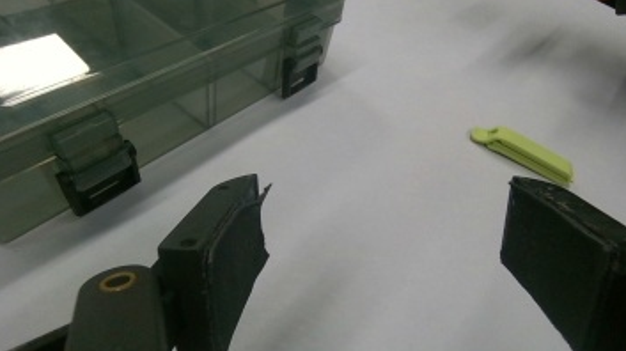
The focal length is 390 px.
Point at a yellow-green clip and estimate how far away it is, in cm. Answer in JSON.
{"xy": [502, 139], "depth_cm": 23.4}
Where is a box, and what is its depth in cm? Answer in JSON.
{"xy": [112, 66], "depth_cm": 14.2}
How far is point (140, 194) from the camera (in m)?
0.165
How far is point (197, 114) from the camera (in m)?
0.179
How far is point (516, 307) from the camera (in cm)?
17.7
